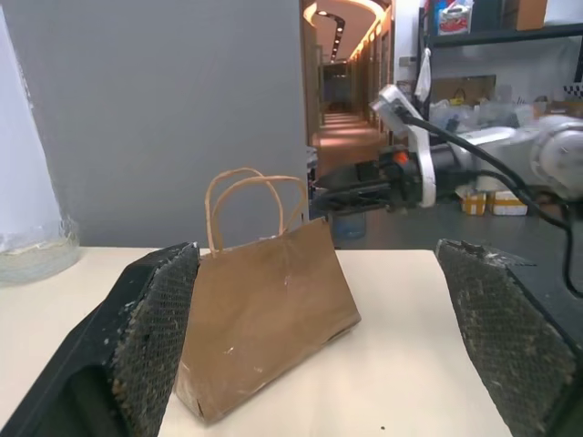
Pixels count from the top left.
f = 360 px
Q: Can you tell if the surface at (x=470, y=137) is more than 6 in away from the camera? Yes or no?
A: yes
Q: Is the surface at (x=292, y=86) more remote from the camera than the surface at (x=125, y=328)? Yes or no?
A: yes
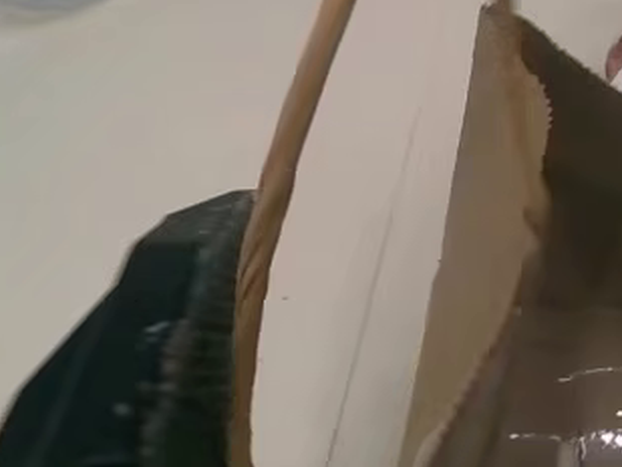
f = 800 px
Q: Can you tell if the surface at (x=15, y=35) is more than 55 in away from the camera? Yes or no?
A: no
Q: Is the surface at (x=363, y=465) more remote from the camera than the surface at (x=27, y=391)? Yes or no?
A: yes
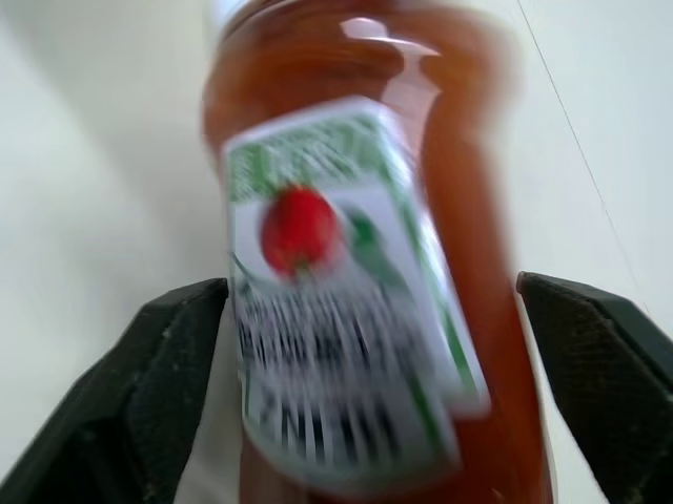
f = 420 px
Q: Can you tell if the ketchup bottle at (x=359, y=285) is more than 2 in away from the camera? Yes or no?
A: yes
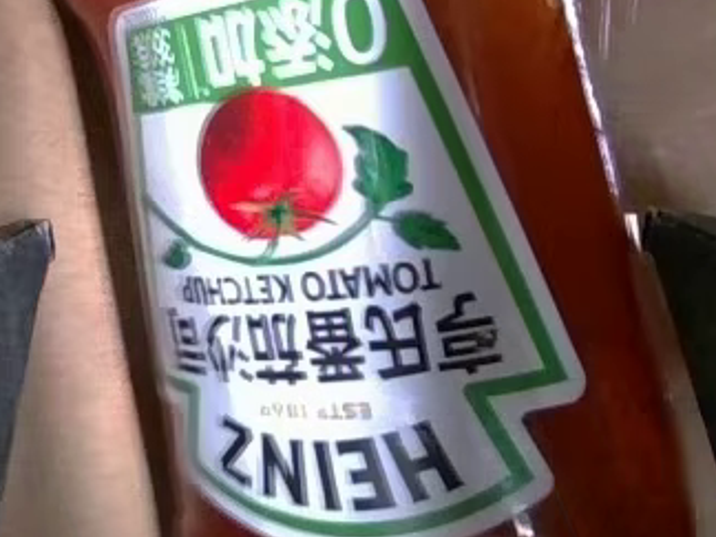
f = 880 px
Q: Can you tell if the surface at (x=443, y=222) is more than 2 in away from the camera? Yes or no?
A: yes
